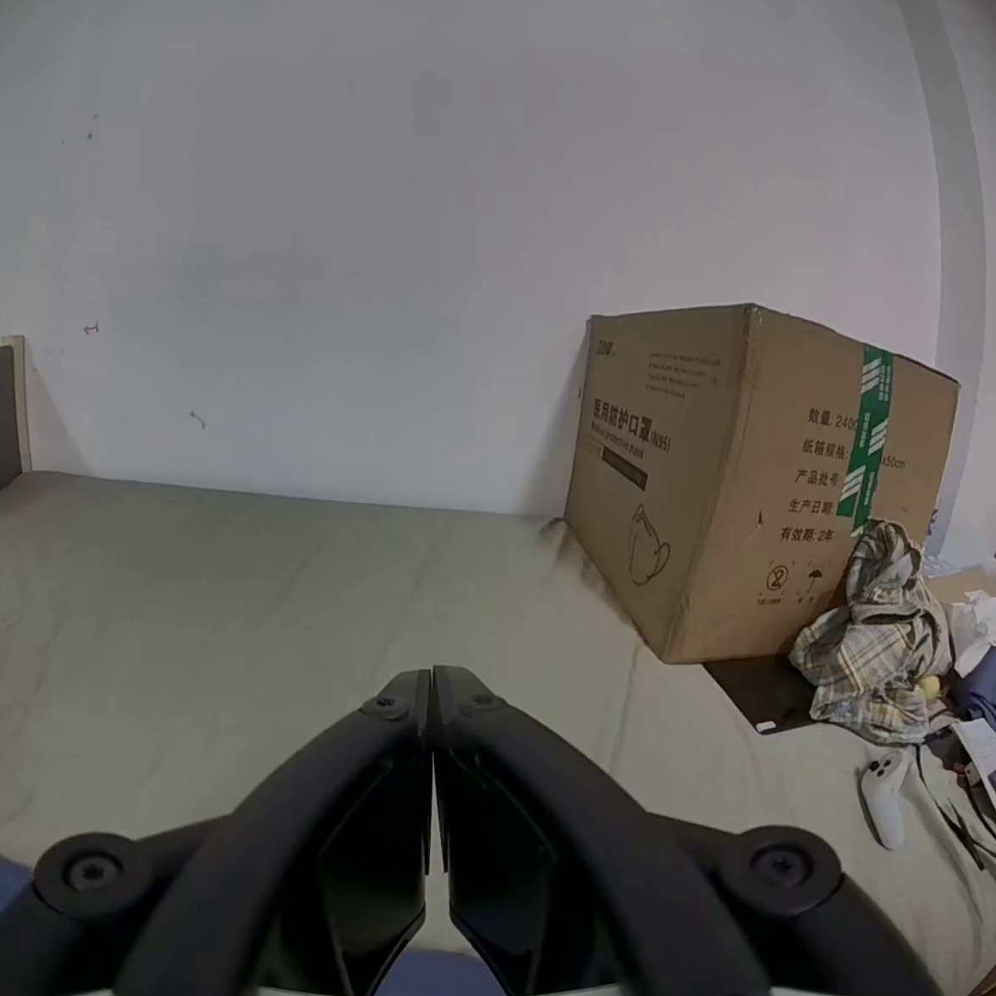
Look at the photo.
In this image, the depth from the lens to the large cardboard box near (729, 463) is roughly 54 cm.
